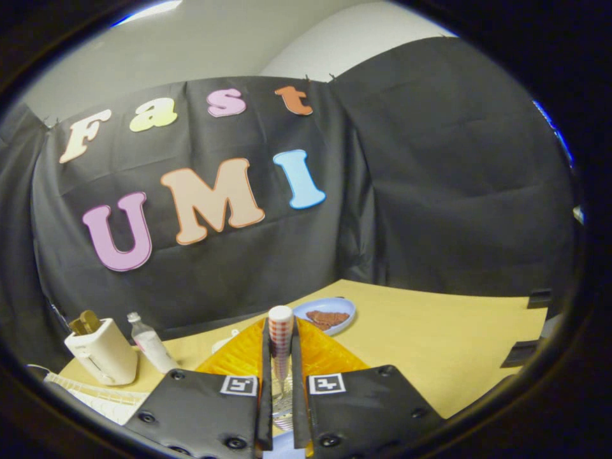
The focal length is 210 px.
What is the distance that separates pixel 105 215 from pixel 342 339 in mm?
902

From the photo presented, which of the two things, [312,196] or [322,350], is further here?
[312,196]

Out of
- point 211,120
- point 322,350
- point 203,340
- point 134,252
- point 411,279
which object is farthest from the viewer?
point 411,279

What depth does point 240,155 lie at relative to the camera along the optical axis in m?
0.80

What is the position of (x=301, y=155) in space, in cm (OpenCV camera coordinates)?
(-1.5, -41.1, 95.0)

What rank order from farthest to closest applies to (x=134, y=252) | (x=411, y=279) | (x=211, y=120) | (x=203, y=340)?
(x=411, y=279)
(x=211, y=120)
(x=134, y=252)
(x=203, y=340)

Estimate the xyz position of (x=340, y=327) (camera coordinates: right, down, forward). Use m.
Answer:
(0.085, 0.252, 0.422)

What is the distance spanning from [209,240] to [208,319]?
364 mm

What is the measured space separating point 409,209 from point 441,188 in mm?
219

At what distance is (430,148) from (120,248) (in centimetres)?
139.2

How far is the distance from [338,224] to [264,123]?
2.149 ft

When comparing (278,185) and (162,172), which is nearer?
(162,172)

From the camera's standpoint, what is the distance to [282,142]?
921 millimetres

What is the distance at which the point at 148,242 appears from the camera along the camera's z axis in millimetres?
594

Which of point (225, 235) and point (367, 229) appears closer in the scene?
point (225, 235)

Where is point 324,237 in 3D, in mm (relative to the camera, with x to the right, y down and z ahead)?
(84, 40, 926)

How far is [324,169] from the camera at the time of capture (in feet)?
3.31

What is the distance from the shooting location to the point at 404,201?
981 millimetres

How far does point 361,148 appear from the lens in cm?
110.4

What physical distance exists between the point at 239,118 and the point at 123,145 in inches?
21.66

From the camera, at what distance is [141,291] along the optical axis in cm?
56.3

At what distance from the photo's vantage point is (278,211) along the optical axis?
872 mm

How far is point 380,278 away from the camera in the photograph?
1.06 metres
